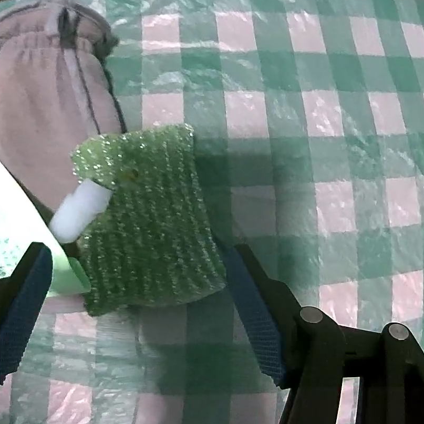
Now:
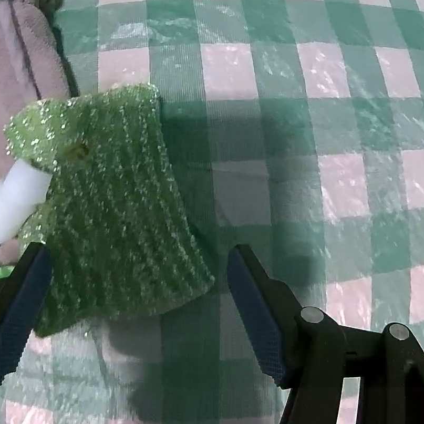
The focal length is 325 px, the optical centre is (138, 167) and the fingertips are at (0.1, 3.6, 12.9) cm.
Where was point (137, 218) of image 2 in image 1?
[173, 227]
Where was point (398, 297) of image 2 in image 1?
[381, 299]
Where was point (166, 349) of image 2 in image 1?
[190, 332]
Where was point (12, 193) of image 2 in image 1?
[80, 203]
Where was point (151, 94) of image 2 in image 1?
[187, 133]
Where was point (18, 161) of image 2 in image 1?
[85, 180]
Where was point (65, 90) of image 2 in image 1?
[118, 126]
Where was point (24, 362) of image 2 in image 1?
[69, 346]
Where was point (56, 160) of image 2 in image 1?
[114, 181]
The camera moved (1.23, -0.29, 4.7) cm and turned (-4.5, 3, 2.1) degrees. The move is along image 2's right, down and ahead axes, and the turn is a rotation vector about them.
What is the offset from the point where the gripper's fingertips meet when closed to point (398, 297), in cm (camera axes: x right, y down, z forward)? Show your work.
Match in image 1: (381, 299)
Lens distortion: large, but it has little effect on this depth
Without the rotation = (381, 299) rotated by (4.5, -3, -2.1) degrees = (353, 258)
Shift in x = 353 − 398 = -45 px
Pixels from centre = 353 − 138 = 215 px
Depth = (focal length × move right − pixels from centre × move ahead) / shift = (325 × 1.23 − 215 × 4.7) / (-45) = (399.75 − 1010.5) / (-45) = -610.75 / (-45) = 13.6 cm
Right of the camera ≈ 15.6 cm
Down from the camera ≈ 7.8 cm
Offset = (right, down, depth) − fingertips = (15.6, 7.8, 13.6) − (0.1, 3.6, 12.9) = (15.5, 4.2, 0.7) cm
Between the fingers? no
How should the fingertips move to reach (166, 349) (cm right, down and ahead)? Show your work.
Match in image 1: (190, 332)
Lens distortion: large, but it has little effect on this depth
Without the rotation = (190, 332) rotated by (4.5, -3, -2.1) degrees = (176, 298)
Shift in y = 298 − 349 = -51 px
Pixels from centre = 298 − 167 = 131 px
Depth = (focal length × move down − pixels from centre × move ahead) / shift = (325 × (-0.29) − 131 × 4.7) / (-51) = (-94.25 − 615.7) / (-51) = -709.95 / (-51) = 13.9 cm
Right of the camera ≈ 1.3 cm
Down from the camera ≈ 8.8 cm
Offset = (right, down, depth) − fingertips = (1.3, 8.8, 13.9) − (0.1, 3.6, 12.9) = (1.2, 5.2, 1.0) cm
Between the fingers? no
